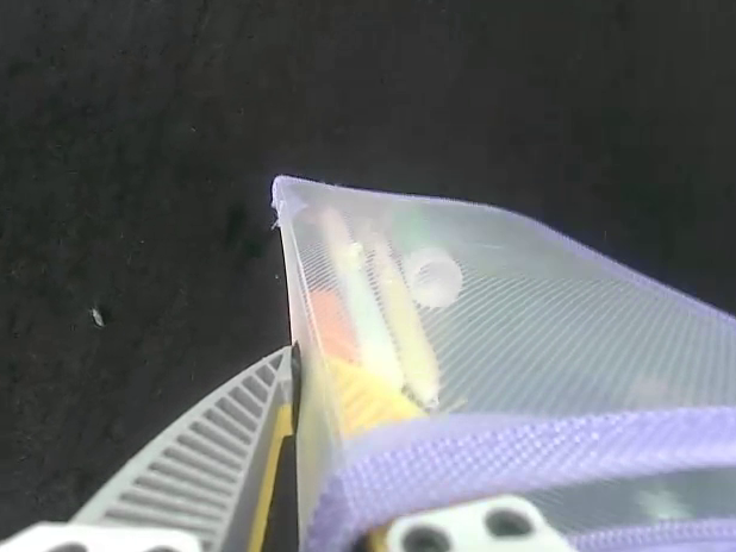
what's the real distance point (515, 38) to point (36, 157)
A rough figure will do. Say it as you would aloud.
two hundred twenty millimetres
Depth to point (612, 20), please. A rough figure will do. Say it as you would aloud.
two hundred fifty-six millimetres
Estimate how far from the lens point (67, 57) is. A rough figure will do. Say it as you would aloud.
two hundred twenty-seven millimetres
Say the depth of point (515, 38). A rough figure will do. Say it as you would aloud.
two hundred fifty-one millimetres
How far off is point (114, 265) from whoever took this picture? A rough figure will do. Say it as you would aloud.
two hundred forty-two millimetres
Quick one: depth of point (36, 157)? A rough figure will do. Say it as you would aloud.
two hundred thirty-one millimetres
